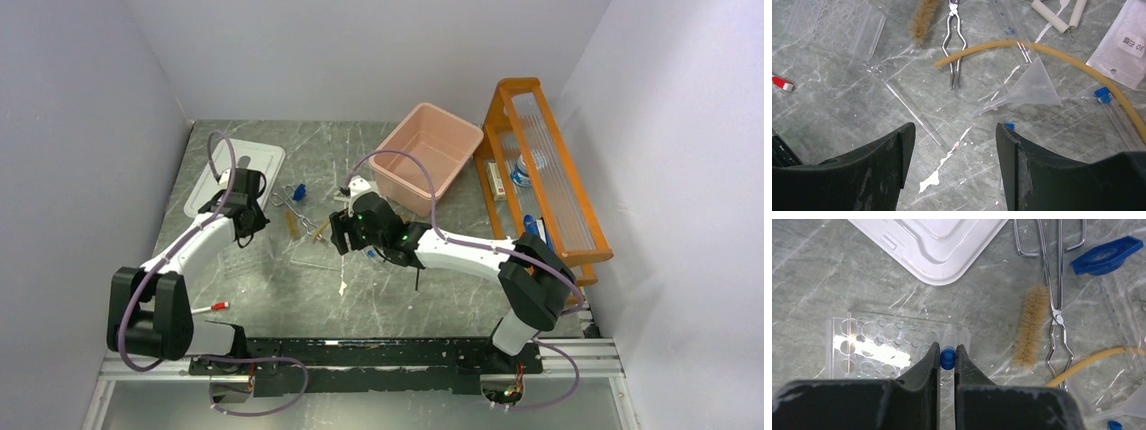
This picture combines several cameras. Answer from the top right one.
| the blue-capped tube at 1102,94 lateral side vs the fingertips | right |
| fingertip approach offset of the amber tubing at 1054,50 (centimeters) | 12.0 |
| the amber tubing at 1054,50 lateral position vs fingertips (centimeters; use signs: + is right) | +11.8 |
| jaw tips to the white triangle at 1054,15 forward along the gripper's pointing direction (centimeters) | 15.4 |
